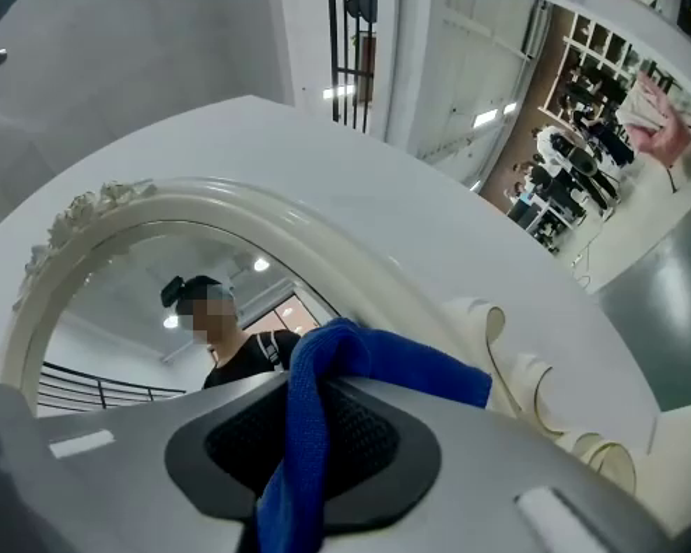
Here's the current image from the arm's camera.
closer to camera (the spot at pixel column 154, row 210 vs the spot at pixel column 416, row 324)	the spot at pixel column 416, row 324
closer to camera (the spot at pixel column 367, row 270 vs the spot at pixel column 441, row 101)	the spot at pixel column 367, row 270
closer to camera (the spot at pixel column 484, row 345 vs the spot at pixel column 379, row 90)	the spot at pixel column 484, row 345
